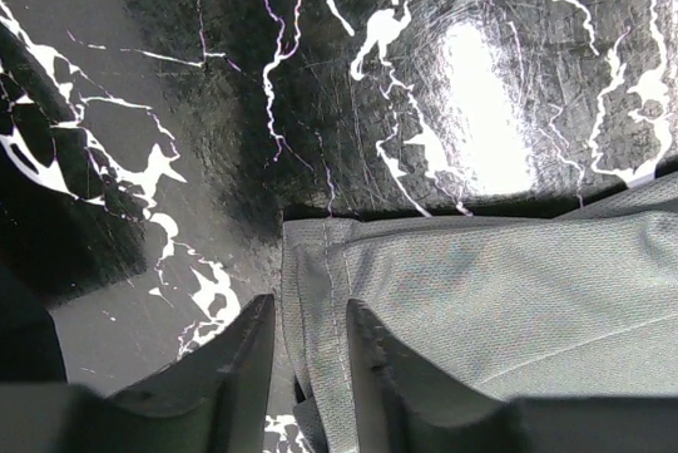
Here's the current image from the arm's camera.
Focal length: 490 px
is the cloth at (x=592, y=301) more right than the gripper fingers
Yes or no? yes
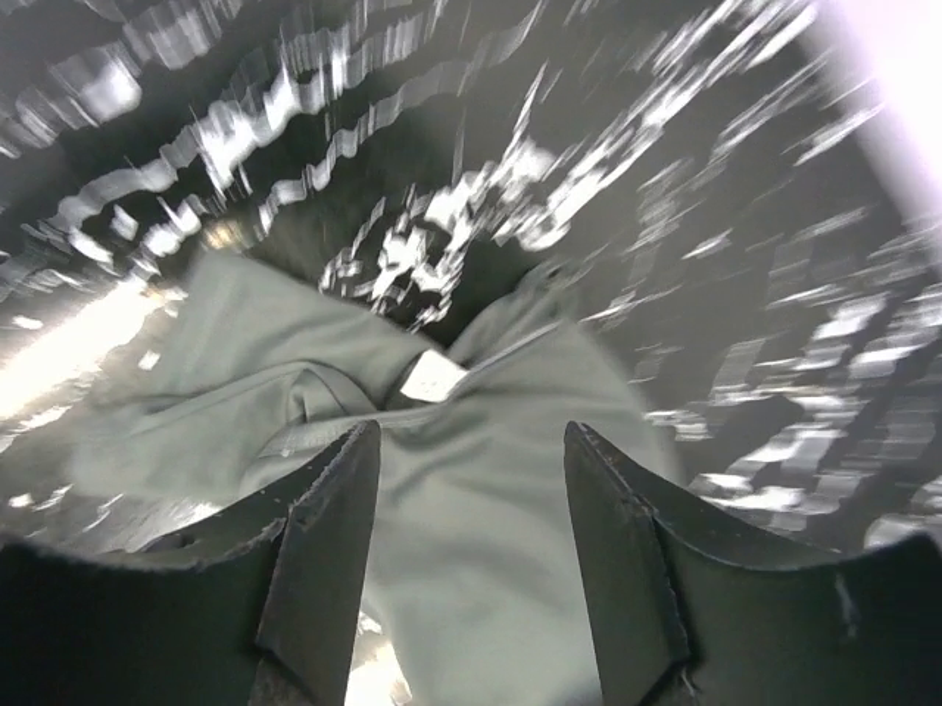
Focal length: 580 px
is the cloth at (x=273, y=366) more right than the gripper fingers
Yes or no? no
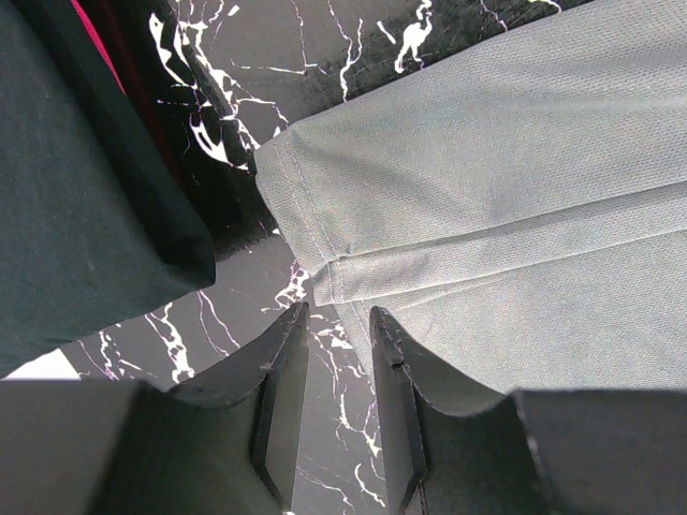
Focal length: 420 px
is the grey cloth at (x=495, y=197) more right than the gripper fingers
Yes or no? yes
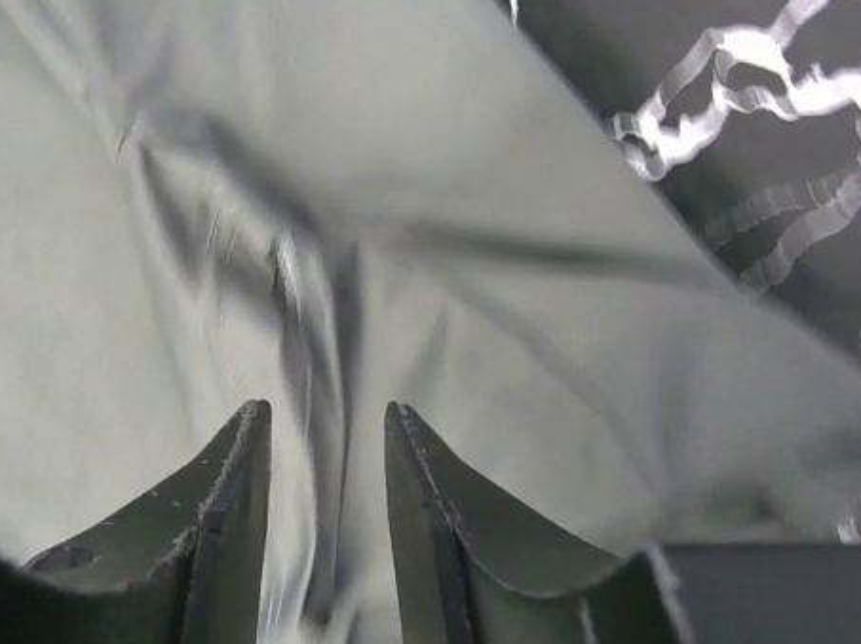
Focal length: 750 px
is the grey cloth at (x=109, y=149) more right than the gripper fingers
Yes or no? no
